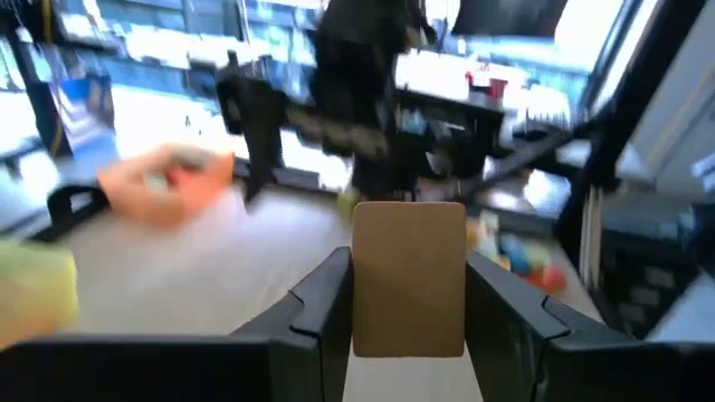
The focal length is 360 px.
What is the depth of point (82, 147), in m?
2.406
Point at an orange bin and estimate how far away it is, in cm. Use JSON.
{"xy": [187, 168], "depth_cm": 64.9}
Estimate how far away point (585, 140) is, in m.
0.543
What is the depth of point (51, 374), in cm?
3.7
